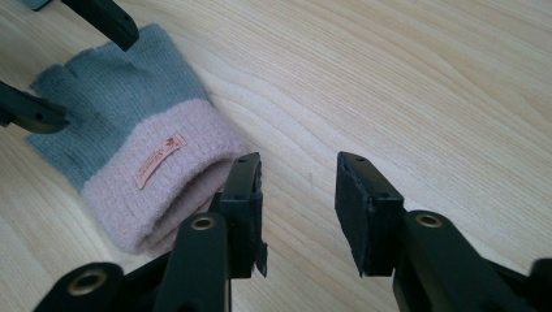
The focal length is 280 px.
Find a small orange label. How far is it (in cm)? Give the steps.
Location: (175, 142)
Endpoints: (136, 181), (181, 136)
Size in the image = √((181 − 136)² + (181 − 136)²) = 64 px
Real size ≈ 3.1 cm
Distance from the camera = focal length × real size ÷ size in the image = 280 × 3.1 ÷ 64 = 13.6 cm
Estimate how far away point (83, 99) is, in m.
0.185
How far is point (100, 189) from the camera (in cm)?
14.4
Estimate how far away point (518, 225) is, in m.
0.159
